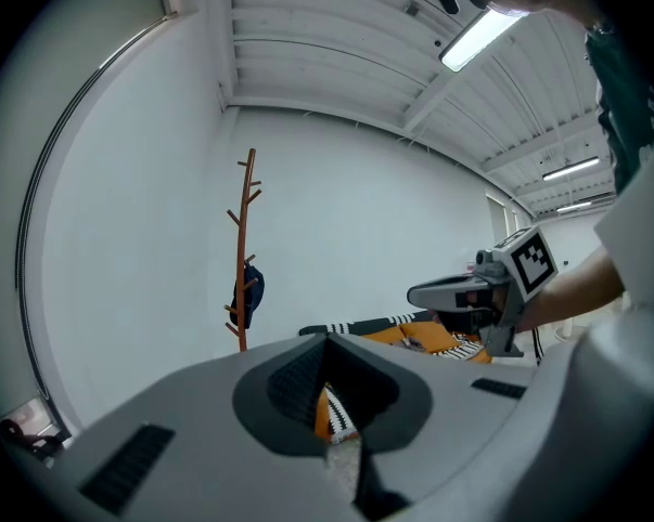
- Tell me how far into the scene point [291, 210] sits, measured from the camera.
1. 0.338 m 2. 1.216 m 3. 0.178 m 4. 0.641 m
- 2
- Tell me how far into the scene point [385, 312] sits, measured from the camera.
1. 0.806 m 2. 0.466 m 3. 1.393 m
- 3
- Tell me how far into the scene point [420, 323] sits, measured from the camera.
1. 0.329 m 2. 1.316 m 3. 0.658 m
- 2
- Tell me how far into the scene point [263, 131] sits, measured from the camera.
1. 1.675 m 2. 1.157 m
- 2
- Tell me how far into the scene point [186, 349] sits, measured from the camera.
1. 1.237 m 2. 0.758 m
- 2
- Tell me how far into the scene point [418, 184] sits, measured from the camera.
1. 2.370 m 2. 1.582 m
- 2
